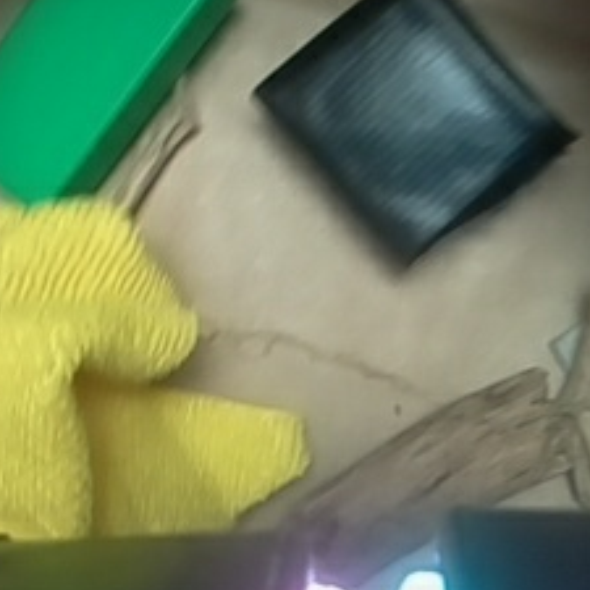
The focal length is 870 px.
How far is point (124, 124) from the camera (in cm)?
17.4
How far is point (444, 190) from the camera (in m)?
0.165
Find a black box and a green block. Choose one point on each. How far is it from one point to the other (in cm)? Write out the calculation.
Black box: pixel (415, 106), depth ≈ 16.5 cm
Green block: pixel (87, 40), depth ≈ 16.8 cm
Gap in the image plane ≈ 6.5 cm
Depth gap = 16.8 − 16.5 = 0.3 cm
Distance = √(gap in the image plane² + depth gap²) = √(6.5² + 0.3²) = 6.5 cm
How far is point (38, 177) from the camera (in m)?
0.170
